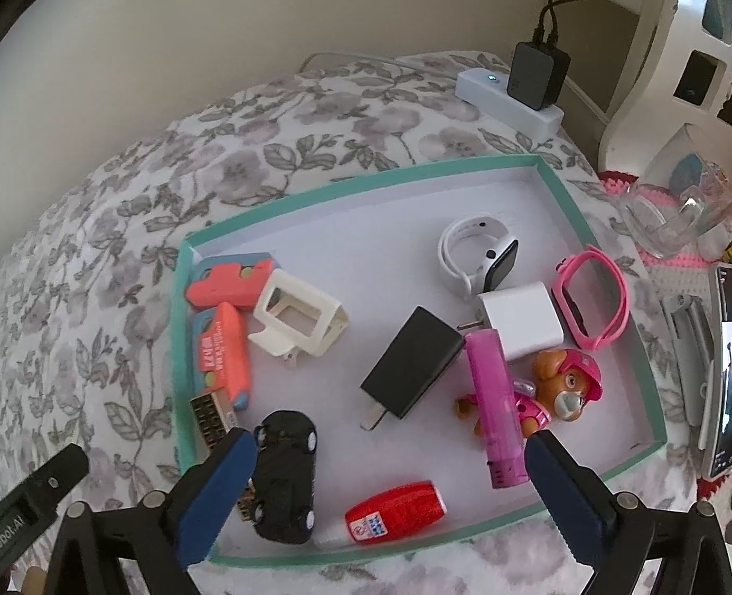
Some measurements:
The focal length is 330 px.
The estimated depth of the black charger @ (x=414, y=370) from the camera is 151 mm.
The red bottle @ (x=395, y=508) is at a depth of 141 mm.
The range from the camera to the black toy car @ (x=284, y=484) is 147 mm.
The depth of the cream clip @ (x=298, y=317) minus the depth of the white charger @ (x=522, y=317) comes out to 38 mm.
Ranking the point at (x=632, y=326) and the black adapter @ (x=538, y=75) by depth, the farther comes out as the black adapter @ (x=538, y=75).
